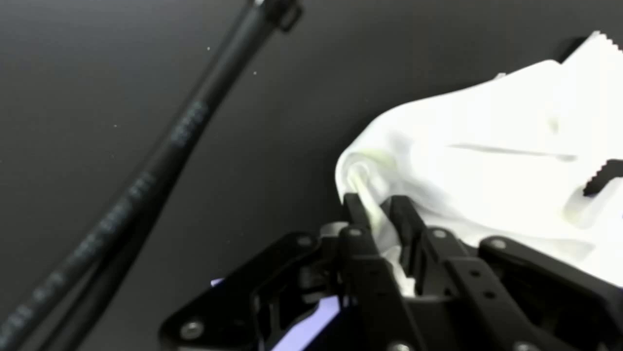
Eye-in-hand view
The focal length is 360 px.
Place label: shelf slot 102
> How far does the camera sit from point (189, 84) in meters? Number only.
0.166
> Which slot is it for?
Slot 102
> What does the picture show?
A black gripper pinches white fabric over a dark surface, with a black cable-like piece with printed text on the left.
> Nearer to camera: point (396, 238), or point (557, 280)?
point (557, 280)
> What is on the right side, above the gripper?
A piece of white fabric
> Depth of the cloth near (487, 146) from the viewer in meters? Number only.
0.161
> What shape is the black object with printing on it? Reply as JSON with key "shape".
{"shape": "long thin cylinder"}
